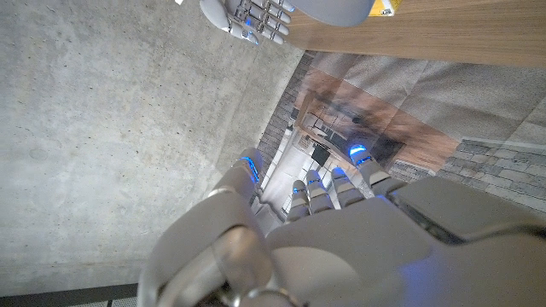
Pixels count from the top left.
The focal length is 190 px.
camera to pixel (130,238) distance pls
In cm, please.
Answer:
Around 100 centimetres
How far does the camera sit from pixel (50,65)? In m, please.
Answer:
Around 0.63 metres
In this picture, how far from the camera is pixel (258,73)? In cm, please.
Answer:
Around 93 centimetres
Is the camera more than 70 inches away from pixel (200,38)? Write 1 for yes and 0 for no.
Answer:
0
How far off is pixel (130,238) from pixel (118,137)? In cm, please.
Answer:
Around 52 centimetres
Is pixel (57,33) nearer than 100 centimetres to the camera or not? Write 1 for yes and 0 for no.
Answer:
1
